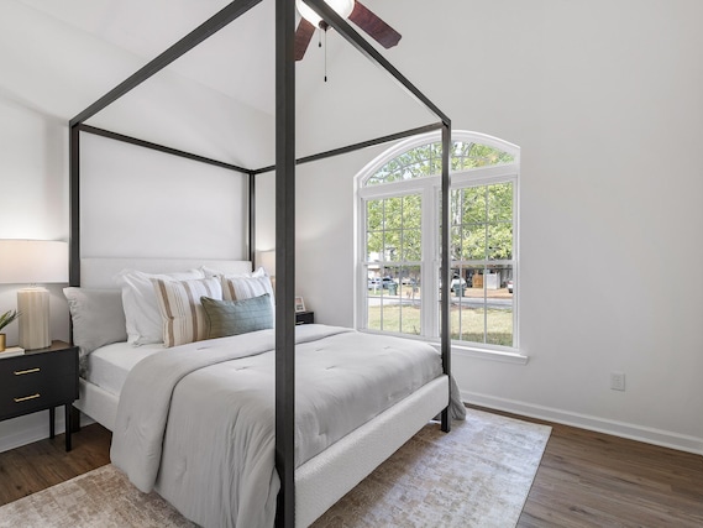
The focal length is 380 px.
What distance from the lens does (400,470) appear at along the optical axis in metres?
2.19

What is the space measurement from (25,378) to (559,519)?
2903mm

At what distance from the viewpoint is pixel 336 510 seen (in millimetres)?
1836

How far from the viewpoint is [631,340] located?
8.82 ft

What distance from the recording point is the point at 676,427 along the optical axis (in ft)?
8.37

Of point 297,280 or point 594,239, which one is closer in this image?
point 594,239

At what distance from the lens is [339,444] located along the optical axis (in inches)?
66.6

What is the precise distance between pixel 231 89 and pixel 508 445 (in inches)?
155

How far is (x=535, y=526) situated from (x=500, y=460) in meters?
0.56

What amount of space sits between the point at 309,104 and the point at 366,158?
1103 millimetres

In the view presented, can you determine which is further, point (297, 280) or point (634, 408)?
point (297, 280)

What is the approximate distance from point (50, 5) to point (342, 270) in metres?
3.11

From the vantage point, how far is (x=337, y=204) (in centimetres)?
415

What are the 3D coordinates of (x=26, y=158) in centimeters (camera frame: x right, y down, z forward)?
(-217, -70, 251)

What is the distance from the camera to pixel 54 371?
2.27 meters

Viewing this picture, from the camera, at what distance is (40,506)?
182cm

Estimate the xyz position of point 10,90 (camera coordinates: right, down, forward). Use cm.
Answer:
(-221, -112, 244)

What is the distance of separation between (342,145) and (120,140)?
6.85 ft

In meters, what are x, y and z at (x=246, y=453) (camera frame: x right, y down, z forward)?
(-0.40, 0.71, 1.44)

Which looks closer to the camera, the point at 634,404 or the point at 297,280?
the point at 634,404

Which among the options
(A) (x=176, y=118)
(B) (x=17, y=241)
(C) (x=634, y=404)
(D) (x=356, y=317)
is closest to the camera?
(B) (x=17, y=241)

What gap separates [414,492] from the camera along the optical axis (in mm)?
1989

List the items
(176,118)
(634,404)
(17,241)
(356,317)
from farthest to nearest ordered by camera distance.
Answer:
1. (356,317)
2. (176,118)
3. (634,404)
4. (17,241)
